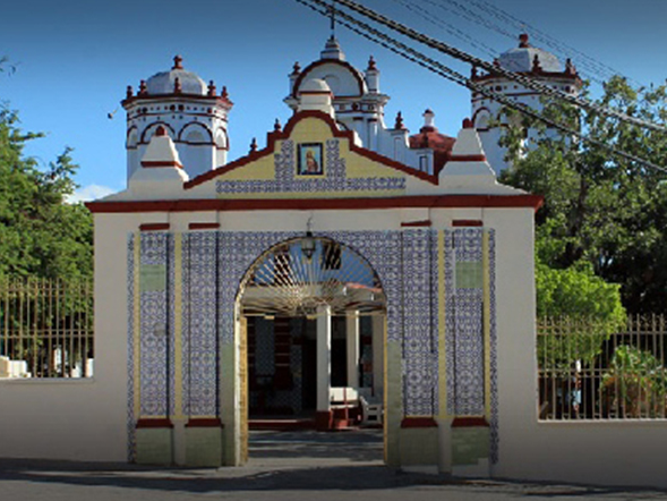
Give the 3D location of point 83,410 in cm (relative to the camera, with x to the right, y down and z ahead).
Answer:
(-298, 191, 1564)

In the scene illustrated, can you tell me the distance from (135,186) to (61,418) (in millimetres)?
2905

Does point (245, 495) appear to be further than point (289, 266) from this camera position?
No

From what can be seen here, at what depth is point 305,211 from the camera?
15531 mm

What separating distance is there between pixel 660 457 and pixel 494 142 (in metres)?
18.2

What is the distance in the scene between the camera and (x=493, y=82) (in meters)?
31.5

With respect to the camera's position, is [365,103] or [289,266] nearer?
[289,266]

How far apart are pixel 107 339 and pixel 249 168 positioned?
2.66 meters

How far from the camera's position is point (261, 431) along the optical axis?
23.9m

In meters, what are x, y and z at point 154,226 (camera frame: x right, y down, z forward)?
(-2.14, -0.29, 15.67)

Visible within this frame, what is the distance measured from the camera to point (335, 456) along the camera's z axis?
18272 millimetres

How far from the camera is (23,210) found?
2583 cm

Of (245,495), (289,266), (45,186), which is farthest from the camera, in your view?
(45,186)

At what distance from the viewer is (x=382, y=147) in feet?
101

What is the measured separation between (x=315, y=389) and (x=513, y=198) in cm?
1568

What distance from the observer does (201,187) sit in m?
15.8

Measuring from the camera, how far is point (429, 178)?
15.5 meters

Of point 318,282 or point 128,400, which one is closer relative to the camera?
point 128,400

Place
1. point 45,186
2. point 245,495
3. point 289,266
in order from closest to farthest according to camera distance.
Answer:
point 245,495 → point 289,266 → point 45,186

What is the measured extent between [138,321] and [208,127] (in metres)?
20.2

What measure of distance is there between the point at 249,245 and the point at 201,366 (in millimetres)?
1554

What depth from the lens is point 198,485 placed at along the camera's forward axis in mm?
14084

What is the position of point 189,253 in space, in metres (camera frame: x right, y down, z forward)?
(-1.72, 0.03, 15.68)
